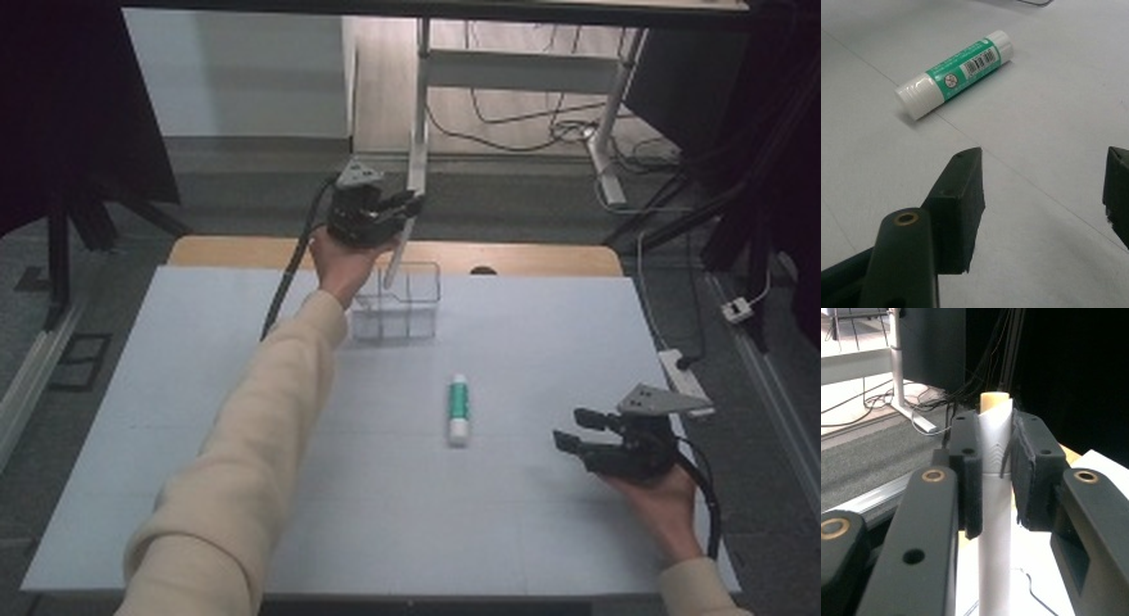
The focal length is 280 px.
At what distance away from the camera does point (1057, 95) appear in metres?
0.196

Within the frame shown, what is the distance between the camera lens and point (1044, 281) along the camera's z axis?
125 millimetres

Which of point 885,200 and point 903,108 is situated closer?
point 885,200

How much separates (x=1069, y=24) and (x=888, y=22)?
8.07 inches

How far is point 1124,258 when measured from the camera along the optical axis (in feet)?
0.397

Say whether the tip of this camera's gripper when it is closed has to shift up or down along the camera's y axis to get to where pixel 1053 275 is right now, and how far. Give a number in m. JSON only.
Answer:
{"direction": "down", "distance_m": 0.048}

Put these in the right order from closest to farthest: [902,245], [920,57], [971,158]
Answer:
[902,245] → [971,158] → [920,57]

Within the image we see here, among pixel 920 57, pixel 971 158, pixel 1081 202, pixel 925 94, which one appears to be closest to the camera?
pixel 971 158

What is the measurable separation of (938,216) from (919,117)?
0.143 m

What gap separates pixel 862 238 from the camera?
16.6cm

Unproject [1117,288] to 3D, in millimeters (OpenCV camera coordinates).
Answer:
(63, 60, 115)

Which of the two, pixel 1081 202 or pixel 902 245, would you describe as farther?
pixel 1081 202

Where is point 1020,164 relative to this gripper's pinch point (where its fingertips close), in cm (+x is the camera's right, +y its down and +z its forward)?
(0.1, -0.2, 5.8)

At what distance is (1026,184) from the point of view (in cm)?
15.9

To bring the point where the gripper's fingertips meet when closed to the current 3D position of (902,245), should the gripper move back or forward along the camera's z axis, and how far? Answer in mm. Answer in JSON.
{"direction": "back", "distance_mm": 46}

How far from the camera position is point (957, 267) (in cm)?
7.9

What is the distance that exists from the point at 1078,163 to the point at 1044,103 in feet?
0.186

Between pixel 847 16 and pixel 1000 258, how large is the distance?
362 millimetres

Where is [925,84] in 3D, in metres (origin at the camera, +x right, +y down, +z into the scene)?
(-0.033, -0.049, 0.202)

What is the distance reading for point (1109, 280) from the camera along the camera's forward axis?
118mm

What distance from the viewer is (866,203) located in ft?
0.591

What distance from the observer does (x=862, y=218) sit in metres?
0.174

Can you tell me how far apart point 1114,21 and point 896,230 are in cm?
26.2

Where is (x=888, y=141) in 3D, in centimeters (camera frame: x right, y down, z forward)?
(-6.0, -0.9, 21.0)

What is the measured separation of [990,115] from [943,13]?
0.597 ft

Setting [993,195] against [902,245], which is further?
[993,195]

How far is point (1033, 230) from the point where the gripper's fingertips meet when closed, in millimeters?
45
